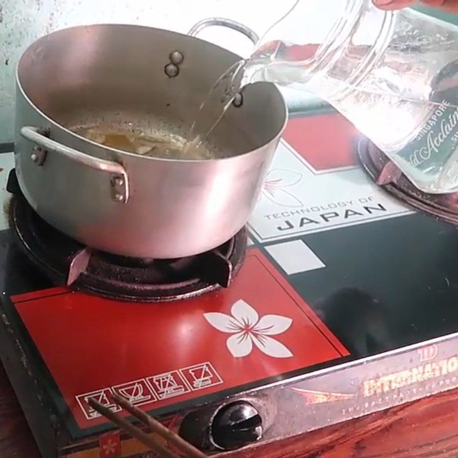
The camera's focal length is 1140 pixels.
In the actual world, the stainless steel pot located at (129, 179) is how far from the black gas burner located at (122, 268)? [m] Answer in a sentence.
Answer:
The stainless steel pot located at (129, 179) and the black gas burner located at (122, 268) are 0.109 m apart.
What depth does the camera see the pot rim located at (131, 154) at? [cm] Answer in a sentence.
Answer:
The pot rim located at (131, 154) sits 78.4 cm from the camera.
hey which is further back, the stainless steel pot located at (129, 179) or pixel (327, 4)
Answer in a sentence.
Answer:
Between pixel (327, 4) and the stainless steel pot located at (129, 179), the one that lies farther from the camera is pixel (327, 4).
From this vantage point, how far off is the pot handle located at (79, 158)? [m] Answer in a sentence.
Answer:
The pot handle located at (79, 158) appears at a camera distance of 0.769 m.
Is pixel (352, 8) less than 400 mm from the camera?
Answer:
No
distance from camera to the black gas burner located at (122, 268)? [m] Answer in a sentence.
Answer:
The estimated depth of the black gas burner located at (122, 268) from the camera is 0.877 m.
